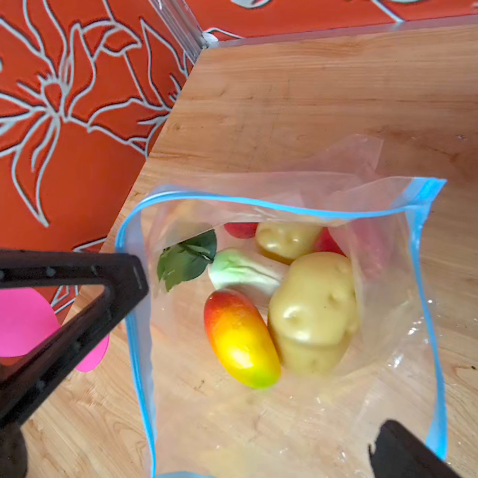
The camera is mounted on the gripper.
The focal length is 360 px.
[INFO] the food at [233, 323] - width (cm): 4.3
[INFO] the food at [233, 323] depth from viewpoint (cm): 27.7
